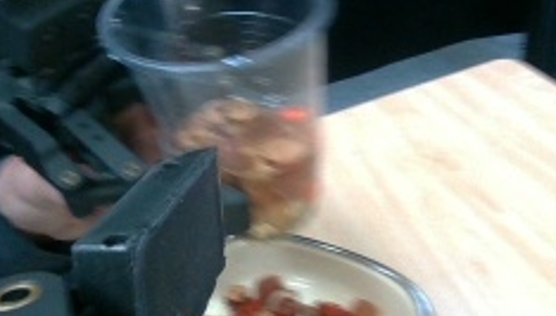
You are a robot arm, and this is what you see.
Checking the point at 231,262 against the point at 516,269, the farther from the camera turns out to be the point at 516,269.
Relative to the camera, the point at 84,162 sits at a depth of 21.9 cm.
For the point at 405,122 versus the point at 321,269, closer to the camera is the point at 321,269.
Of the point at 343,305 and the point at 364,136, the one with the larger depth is the point at 364,136.
